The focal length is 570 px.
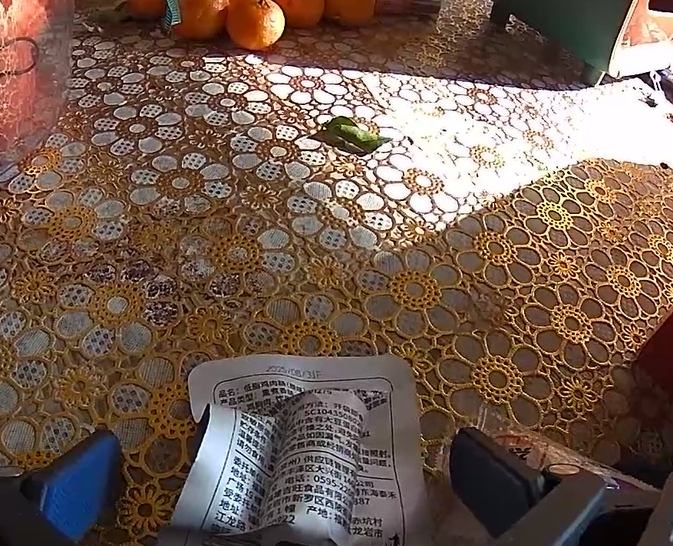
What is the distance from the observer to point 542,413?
189 millimetres

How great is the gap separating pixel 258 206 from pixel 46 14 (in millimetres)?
131

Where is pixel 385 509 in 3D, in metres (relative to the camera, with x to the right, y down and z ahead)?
(0.015, 0.066, 0.151)

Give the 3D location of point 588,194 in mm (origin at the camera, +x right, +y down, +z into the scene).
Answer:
(136, -43, 288)

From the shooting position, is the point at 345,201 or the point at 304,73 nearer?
the point at 345,201

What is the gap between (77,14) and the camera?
32.7 cm

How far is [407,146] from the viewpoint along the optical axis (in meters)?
0.28

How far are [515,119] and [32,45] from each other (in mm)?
261

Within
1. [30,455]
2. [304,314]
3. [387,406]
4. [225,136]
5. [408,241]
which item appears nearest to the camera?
[30,455]

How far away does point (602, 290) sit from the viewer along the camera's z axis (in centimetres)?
23.8

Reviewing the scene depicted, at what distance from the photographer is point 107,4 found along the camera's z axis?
339mm

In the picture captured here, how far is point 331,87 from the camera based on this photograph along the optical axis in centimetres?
30.5

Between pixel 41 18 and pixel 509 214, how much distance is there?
229mm

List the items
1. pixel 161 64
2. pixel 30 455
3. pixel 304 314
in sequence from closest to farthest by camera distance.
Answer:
pixel 30 455, pixel 304 314, pixel 161 64

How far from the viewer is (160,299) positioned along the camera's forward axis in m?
0.19

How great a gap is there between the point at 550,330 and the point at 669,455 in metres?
0.07

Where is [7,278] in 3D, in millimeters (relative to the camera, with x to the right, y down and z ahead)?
(-118, 1, 184)

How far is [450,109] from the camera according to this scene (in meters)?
0.31

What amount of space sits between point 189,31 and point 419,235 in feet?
0.62

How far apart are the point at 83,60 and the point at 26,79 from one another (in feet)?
0.30

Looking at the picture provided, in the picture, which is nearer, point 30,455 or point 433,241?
point 30,455

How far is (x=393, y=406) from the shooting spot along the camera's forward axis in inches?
6.97

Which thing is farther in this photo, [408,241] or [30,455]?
[408,241]
